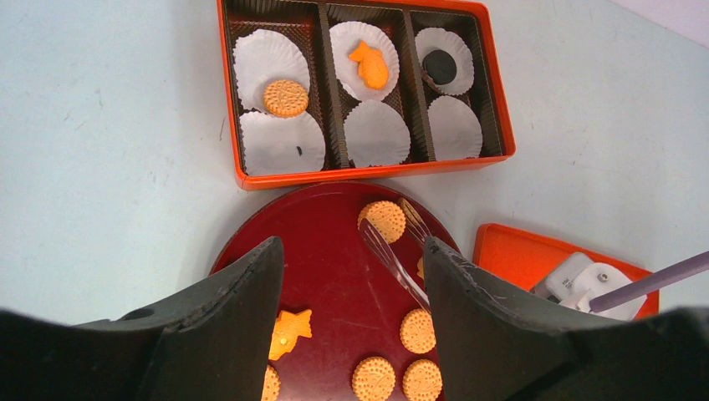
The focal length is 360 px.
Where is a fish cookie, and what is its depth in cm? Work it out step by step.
Location: (369, 63)
Opposite edges: (358, 42), (383, 87)
Size in pixels = √((383 − 358)² + (87 − 42)²) = 51 px
Real size ≈ 6.3 cm
Distance from the camera = focal length × real size / size in pixels = 360 × 6.3 / 51 = 44.5 cm
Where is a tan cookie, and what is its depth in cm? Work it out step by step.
Location: (285, 98)
Opposite edges: (262, 98), (308, 98)
Size in pixels = 308 − 262 = 46 px
Real size ≈ 4.9 cm
Distance from the camera = focal length × real size / size in pixels = 360 × 4.9 / 46 = 38.3 cm
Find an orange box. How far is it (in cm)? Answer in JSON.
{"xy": [494, 100], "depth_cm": 44.4}
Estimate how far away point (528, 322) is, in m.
0.063
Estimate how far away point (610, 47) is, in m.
0.596
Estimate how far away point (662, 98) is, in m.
0.622
